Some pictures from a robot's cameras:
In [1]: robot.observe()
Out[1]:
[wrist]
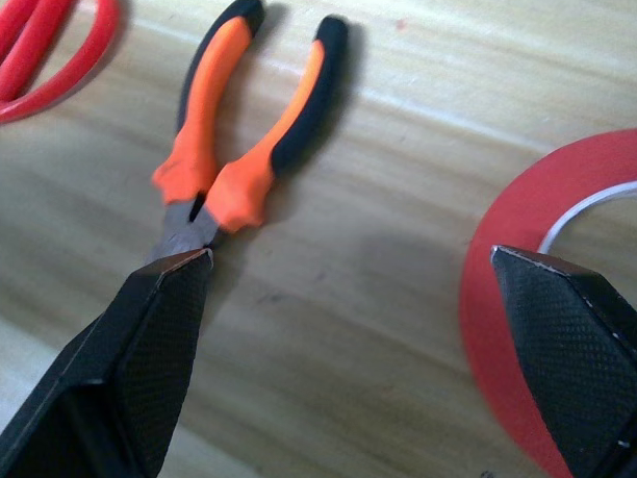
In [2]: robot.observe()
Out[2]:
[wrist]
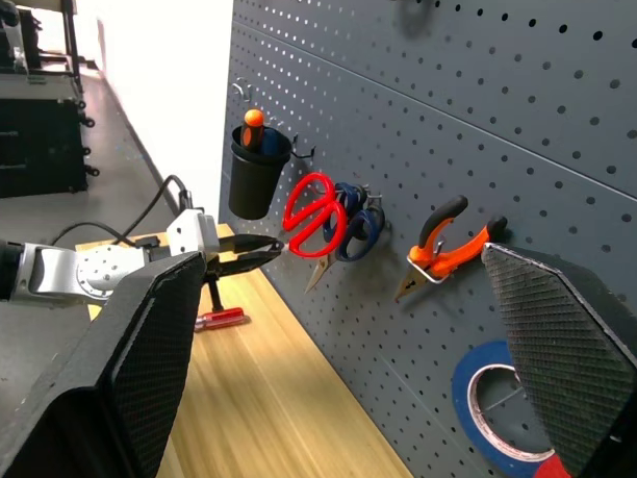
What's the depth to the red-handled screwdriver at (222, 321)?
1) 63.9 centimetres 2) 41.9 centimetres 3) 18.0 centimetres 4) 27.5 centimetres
1

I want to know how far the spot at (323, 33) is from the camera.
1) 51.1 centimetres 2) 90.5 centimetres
1

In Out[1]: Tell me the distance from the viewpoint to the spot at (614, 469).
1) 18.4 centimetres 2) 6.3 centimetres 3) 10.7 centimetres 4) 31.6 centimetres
2

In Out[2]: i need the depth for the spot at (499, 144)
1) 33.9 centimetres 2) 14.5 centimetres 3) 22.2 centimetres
1

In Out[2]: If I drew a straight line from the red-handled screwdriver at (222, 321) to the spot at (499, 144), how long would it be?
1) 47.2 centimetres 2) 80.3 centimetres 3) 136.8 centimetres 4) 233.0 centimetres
1

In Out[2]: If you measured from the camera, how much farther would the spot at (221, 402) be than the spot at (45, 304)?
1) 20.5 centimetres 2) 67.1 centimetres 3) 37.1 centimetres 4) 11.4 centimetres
4

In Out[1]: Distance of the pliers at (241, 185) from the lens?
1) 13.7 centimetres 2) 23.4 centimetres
1

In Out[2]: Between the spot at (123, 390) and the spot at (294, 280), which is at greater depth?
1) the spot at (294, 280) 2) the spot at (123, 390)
1

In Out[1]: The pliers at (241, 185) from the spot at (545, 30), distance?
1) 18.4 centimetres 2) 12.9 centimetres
2

